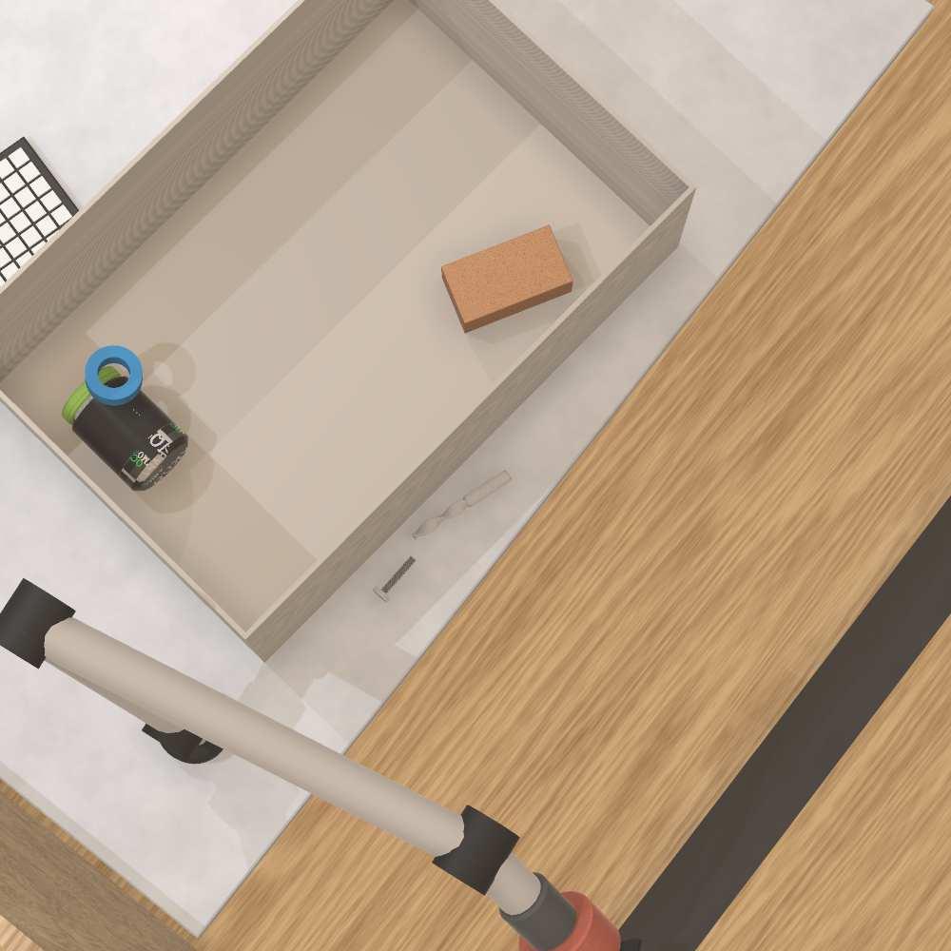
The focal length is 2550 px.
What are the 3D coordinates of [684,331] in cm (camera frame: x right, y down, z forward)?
(27.7, -19.1, 338.6)

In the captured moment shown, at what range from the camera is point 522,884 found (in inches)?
86.92

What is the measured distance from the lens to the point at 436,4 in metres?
2.594

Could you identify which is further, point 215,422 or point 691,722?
point 691,722

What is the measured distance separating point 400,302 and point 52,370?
36.1 cm

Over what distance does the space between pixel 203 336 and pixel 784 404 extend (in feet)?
3.371

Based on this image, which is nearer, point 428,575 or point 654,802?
point 428,575

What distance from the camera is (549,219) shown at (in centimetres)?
262.7

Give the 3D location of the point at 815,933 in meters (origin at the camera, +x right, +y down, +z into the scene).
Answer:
(0.434, 0.584, 3.253)

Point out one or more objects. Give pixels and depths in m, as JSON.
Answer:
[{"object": "box", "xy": [507, 279], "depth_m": 2.569}, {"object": "jar", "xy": [126, 433], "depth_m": 2.510}]

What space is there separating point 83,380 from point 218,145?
276mm

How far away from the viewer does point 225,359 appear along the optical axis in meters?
2.602

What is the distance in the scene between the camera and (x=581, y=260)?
8.595 ft

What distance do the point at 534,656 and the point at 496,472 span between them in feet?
2.518

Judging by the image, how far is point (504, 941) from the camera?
3251 mm

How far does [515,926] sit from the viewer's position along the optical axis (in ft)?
7.309

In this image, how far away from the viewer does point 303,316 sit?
2.609m

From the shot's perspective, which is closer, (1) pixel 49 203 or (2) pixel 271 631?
(2) pixel 271 631
